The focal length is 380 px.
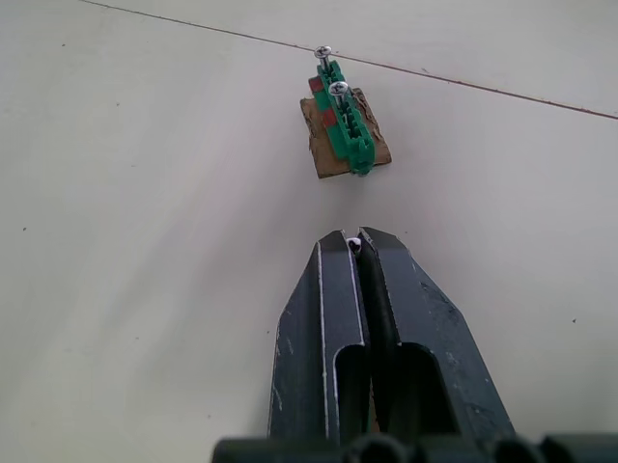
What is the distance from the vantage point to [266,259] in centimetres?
11.5

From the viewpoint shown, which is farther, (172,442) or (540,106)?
(540,106)

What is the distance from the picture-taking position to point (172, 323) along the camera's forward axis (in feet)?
0.354

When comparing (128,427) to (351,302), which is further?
(128,427)

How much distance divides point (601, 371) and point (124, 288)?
13.0 cm

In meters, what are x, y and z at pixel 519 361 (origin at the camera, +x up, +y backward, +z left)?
(-0.033, -0.092, -0.052)

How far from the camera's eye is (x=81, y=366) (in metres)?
0.105

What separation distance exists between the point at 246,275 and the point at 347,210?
0.122 ft

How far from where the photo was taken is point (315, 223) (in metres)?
0.120

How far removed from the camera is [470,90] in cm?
13.9

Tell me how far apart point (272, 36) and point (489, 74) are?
93mm

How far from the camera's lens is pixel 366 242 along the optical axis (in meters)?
0.091

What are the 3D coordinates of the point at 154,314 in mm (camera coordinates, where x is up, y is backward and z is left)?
(-26, -110, 45)

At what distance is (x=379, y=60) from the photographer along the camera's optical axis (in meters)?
0.151

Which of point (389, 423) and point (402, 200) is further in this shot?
point (402, 200)

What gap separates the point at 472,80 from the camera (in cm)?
14.1

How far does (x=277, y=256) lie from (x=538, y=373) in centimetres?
7.5

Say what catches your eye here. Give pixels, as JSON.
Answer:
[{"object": "small screw", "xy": [354, 245]}]
